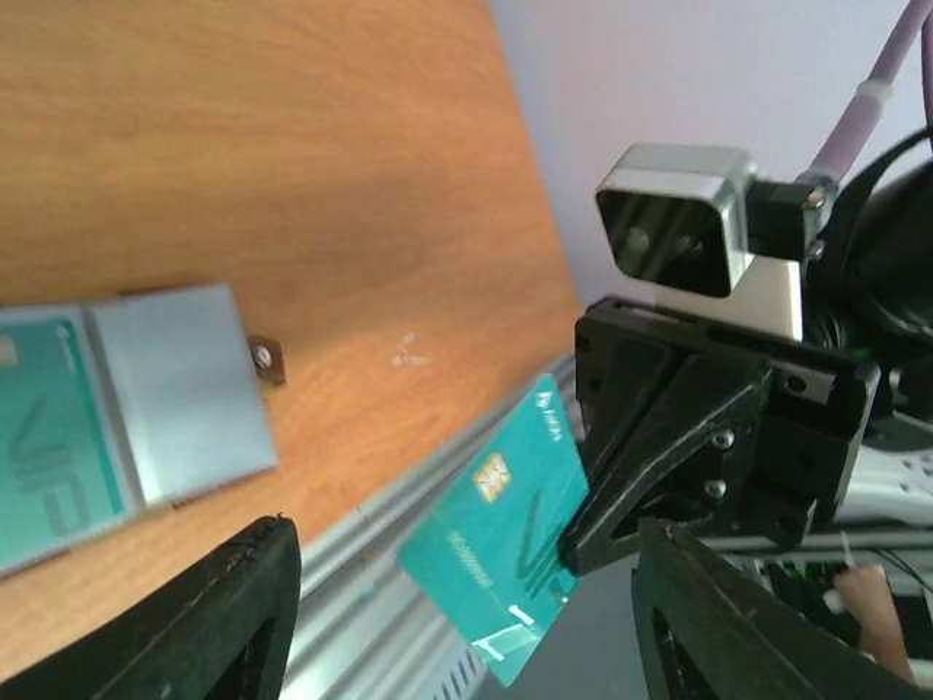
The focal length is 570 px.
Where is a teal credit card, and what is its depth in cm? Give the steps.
Pixel: (60, 489)
Opposite edges: (62, 318), (62, 547)
Span in pixels = 547 − 318 = 229 px
Real span ≈ 9.1 cm
Distance = focal length × real span / span in pixels = 570 × 9.1 / 229 = 22.7 cm
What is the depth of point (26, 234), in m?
0.238
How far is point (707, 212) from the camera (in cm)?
15.8
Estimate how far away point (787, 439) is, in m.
0.189
